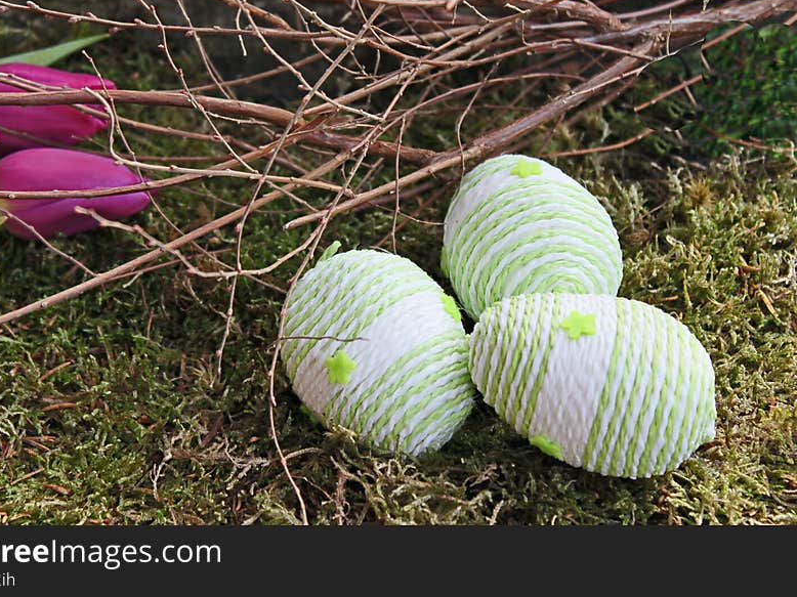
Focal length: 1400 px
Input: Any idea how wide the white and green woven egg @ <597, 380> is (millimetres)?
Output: 45 mm
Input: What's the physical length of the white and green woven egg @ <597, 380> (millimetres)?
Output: 67 mm
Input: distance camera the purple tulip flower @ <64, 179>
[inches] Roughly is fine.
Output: 17 in
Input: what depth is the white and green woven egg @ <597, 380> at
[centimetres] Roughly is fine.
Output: 36 cm
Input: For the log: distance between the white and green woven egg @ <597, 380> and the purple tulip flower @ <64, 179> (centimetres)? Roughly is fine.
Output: 18 cm
